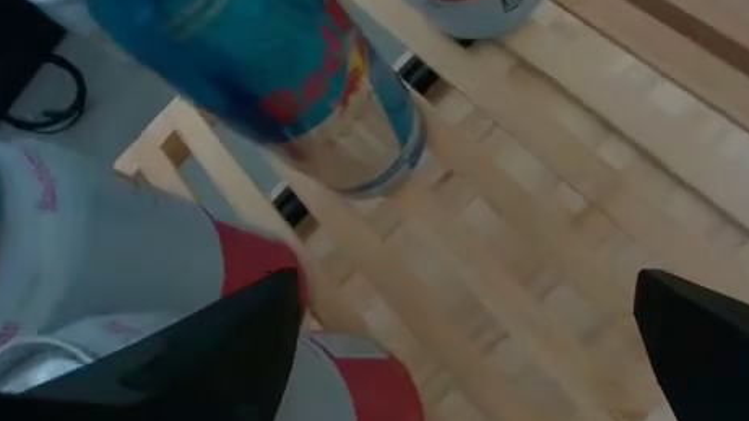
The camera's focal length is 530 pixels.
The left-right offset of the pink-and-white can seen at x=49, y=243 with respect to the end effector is 0.09 m to the left.
